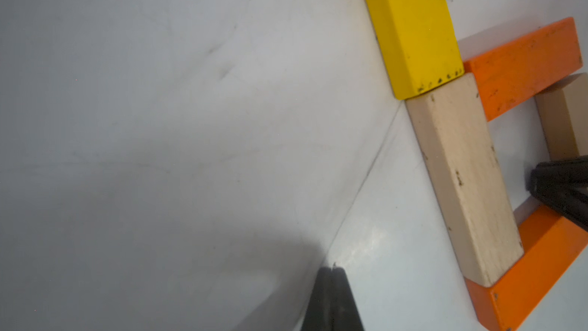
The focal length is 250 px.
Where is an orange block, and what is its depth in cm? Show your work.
Position in the image: (521, 67)
Opposite edges: (516, 39), (540, 91)
Apparent span = sqrt((540 - 516)**2 + (91 - 39)**2) = 57 px
Real span ~ 2.9 cm
Depth = focal length * real span / apparent span = 250 * 2.9 / 57 = 12.7 cm
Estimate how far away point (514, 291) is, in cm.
12.2
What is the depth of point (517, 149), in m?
0.14
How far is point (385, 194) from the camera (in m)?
0.11
